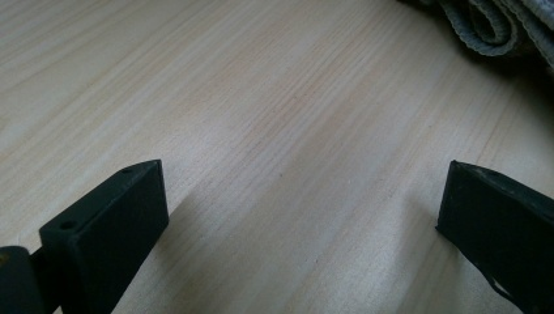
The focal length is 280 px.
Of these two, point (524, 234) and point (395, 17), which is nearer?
point (524, 234)

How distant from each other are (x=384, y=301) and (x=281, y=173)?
54mm

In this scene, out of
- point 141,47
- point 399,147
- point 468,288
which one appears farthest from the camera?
point 141,47

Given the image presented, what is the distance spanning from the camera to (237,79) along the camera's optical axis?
12.8cm

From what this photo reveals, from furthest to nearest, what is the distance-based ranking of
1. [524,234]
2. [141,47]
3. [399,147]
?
[141,47], [399,147], [524,234]

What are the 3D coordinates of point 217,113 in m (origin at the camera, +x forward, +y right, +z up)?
(0.120, -0.025, 0.019)

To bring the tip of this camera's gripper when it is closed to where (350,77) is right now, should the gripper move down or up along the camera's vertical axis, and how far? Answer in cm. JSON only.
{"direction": "up", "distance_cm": 4.3}

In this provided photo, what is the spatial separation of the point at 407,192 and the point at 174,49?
121 millimetres

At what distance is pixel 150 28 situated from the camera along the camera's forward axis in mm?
142

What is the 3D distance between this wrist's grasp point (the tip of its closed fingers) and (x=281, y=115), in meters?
0.03

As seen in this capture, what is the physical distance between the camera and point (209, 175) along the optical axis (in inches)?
4.24

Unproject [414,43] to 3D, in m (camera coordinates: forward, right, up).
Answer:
(0.137, 0.067, 0.055)

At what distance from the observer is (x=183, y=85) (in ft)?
0.41

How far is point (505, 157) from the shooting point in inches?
4.33

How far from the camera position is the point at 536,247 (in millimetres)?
59

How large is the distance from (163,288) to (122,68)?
9.9 centimetres

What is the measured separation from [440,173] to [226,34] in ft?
0.38

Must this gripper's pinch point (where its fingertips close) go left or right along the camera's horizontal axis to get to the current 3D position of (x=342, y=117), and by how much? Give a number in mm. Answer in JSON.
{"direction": "right", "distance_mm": 18}

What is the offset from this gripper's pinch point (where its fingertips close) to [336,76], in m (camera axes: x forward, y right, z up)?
(0.015, 0.017, 0.044)

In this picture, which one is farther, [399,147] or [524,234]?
[399,147]

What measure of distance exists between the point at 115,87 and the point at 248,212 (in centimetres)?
8.4

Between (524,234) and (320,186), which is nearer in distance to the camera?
(524,234)

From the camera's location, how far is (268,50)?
13.5 cm

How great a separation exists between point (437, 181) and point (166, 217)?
0.319 ft

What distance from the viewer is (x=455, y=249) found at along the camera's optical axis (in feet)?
0.31

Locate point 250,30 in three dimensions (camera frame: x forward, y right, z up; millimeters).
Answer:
(141, -13, 63)

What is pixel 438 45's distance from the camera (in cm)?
13.6
